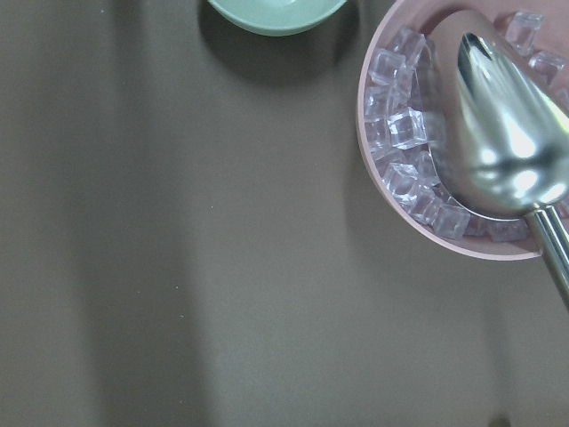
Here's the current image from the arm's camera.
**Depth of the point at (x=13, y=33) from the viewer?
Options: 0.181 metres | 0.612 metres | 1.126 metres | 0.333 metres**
0.333 metres

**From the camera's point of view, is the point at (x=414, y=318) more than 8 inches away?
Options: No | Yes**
Yes

